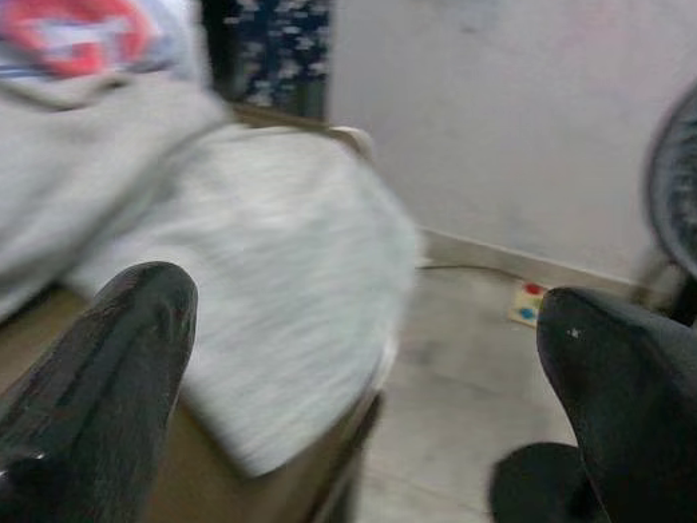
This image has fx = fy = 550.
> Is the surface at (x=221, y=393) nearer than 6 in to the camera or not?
No.
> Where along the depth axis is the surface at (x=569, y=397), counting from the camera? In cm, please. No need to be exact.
About 9 cm.
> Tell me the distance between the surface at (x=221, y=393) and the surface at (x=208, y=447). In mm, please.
About 31 mm.
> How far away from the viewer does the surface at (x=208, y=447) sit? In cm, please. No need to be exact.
About 25 cm.
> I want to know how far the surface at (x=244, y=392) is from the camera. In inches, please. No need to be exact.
About 10 in.
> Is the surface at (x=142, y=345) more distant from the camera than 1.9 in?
Yes.
